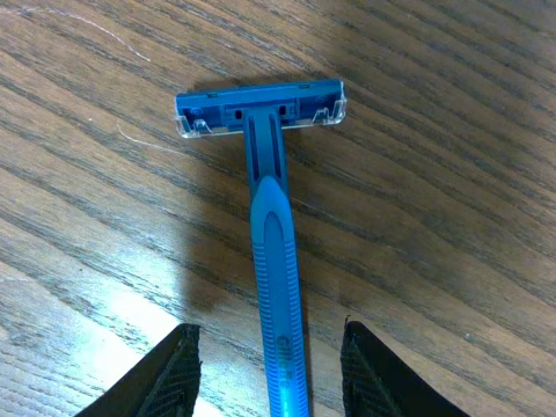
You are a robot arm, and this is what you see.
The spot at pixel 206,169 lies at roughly 104 millimeters from the camera.
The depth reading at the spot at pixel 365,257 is 110 millimeters.
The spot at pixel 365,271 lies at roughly 110 millimeters from the camera.
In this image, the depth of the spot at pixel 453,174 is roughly 108 millimeters.
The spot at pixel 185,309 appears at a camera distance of 108 millimeters.
